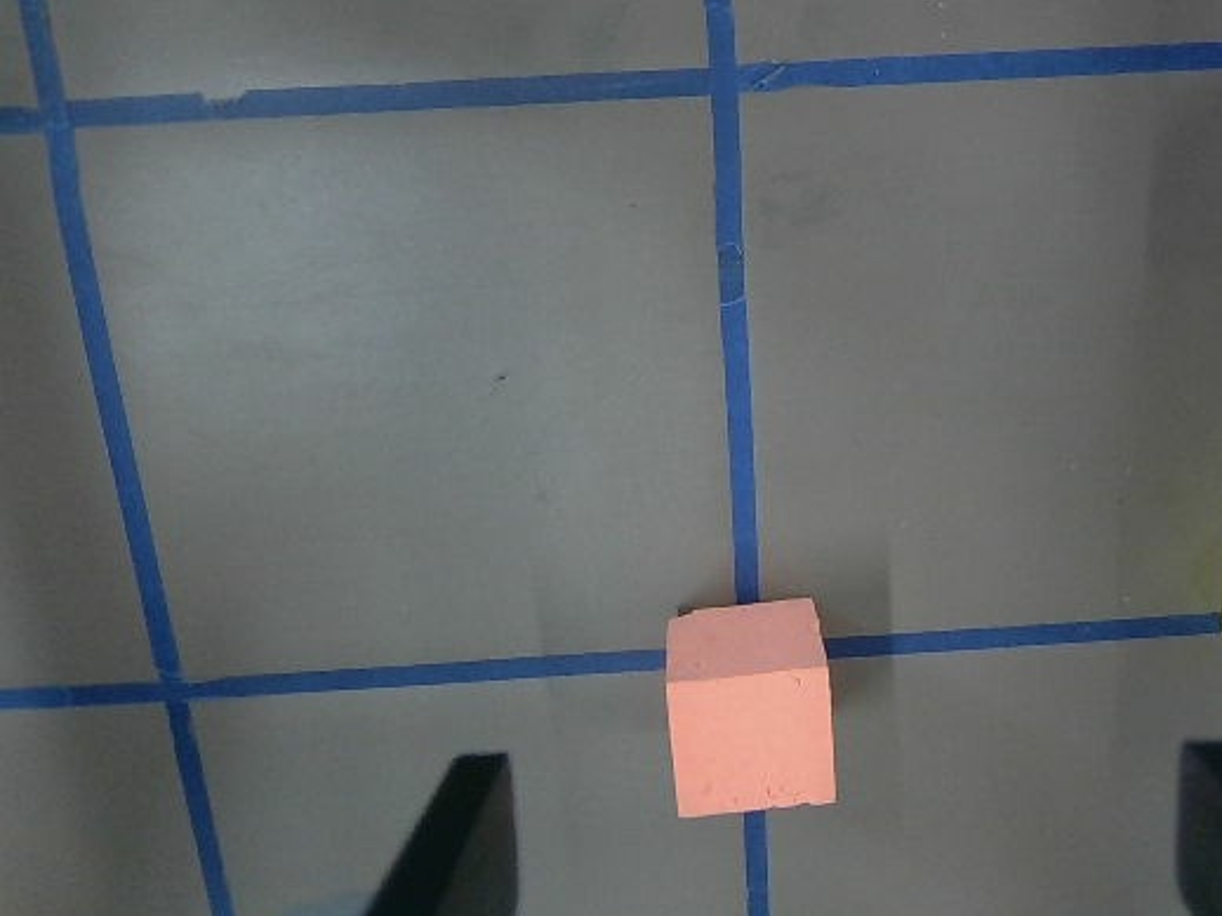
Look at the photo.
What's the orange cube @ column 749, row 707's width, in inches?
2.4 inches
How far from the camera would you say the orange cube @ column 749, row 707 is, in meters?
0.407 meters
